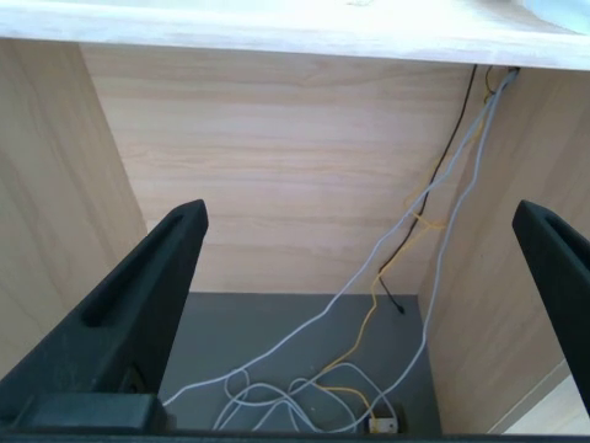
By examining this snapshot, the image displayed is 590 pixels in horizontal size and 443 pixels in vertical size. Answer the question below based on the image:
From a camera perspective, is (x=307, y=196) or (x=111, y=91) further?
(x=307, y=196)

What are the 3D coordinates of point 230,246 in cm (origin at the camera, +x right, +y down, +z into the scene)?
(-15.7, 6.6, 102.3)

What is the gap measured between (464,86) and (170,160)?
583 mm

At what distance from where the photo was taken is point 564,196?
506mm

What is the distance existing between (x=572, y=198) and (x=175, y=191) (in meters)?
0.742

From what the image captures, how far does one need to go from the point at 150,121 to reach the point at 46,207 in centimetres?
24.7

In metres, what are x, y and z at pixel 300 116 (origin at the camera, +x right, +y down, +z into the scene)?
(0.012, -0.195, 0.760)

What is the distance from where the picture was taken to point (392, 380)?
0.987 meters

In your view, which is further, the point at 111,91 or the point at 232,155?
the point at 232,155

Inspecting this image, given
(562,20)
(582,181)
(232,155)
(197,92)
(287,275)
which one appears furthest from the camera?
(287,275)

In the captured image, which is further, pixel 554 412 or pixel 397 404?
pixel 397 404

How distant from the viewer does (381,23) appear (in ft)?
0.679

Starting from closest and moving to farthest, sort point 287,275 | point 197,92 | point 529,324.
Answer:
point 529,324
point 197,92
point 287,275

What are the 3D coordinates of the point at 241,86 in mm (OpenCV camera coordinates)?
(-92, -235, 724)

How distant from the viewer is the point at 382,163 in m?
0.823

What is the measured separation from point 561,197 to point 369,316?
66.6 centimetres

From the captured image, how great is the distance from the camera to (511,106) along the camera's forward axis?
63.8 centimetres

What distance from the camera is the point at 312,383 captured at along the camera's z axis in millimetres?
989

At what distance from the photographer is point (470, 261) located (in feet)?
2.567

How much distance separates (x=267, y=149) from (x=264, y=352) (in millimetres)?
532

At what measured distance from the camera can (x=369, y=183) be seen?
0.862 metres

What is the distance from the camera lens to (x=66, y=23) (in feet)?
0.714

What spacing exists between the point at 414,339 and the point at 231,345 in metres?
0.484
